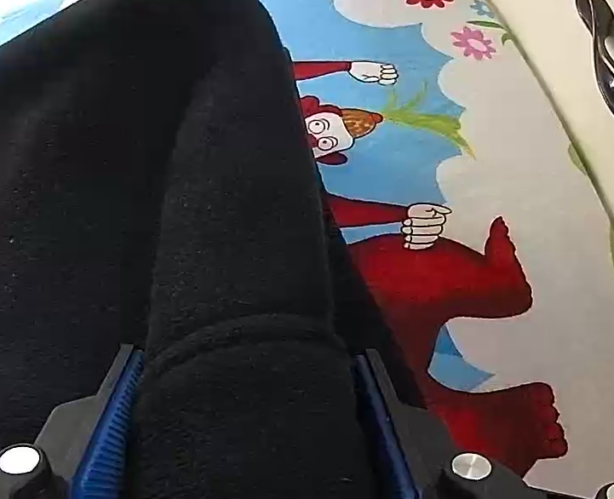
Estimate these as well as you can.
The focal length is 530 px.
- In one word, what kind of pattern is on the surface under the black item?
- Cartoon
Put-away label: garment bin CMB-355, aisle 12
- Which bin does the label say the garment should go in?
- The label says it should go in bin CMB-355.
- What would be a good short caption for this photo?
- A gripper's jaws sit on either side of a piece of dark clothing spread over a colorful cartoon print.
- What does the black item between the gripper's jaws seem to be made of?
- It seems to be made of a soft, fleecy fabric.
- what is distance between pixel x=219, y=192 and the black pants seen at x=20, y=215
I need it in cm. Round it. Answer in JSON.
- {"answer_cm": 7}
